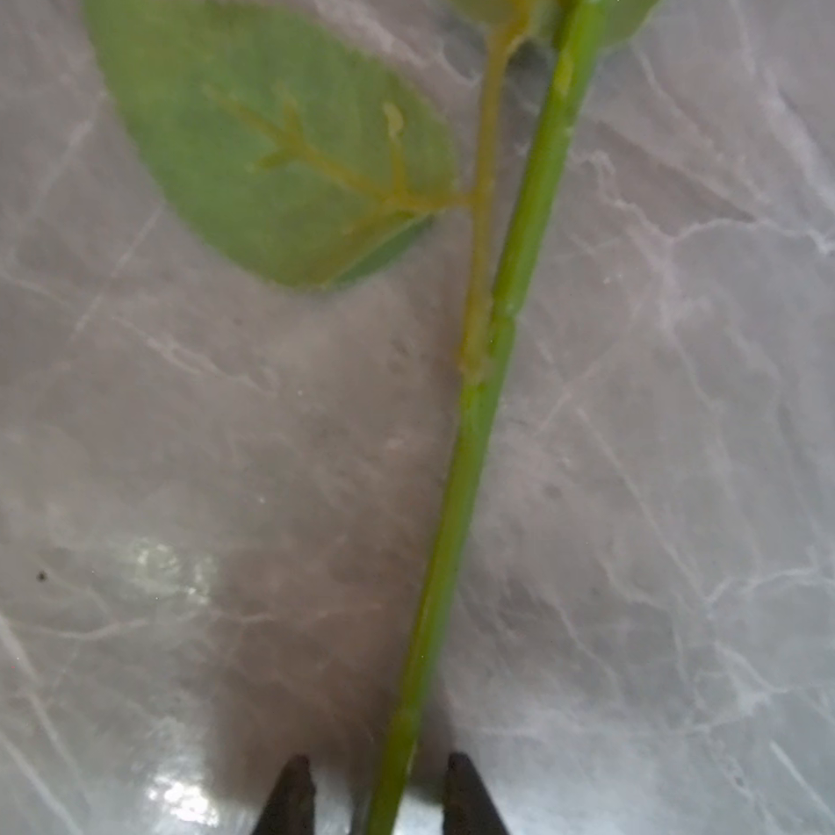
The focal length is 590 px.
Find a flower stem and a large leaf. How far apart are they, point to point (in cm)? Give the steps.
Flower stem: at (586, 17), depth ≈ 8.1 cm
Large leaf: at (292, 146), depth ≈ 8.3 cm
Gap in the image plane ≈ 4.4 cm
Depth gap = 8.3 − 8.1 = 0.2 cm
Straight-line distance = √(gap in the image plane² + depth gap²) = √(4.4² + 0.2²) = 4.4 cm
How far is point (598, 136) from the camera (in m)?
0.087
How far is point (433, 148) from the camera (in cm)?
8.4
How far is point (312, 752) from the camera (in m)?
0.097
